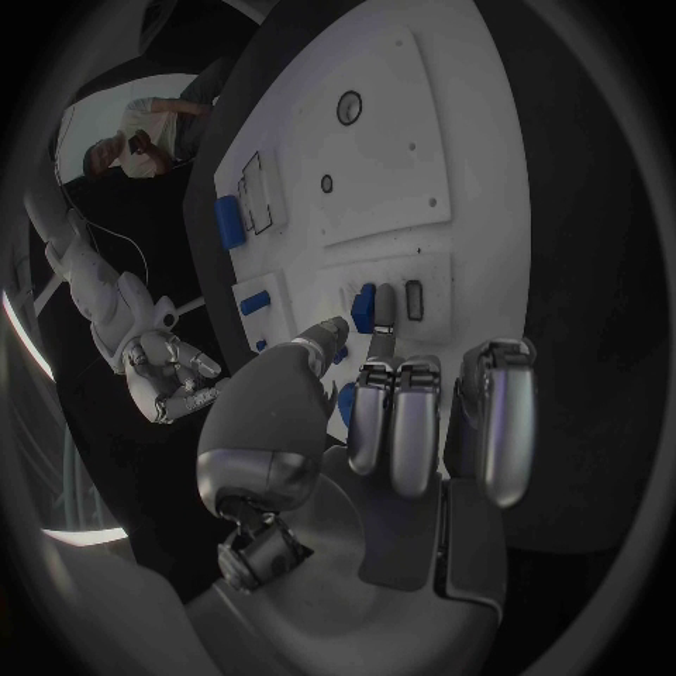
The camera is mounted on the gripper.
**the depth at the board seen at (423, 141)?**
8.5 centimetres.

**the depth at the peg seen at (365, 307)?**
13.3 centimetres.

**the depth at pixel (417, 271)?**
11.9 centimetres.

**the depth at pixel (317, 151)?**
12.7 centimetres.

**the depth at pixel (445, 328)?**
12.0 centimetres.

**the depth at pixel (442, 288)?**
11.2 centimetres.

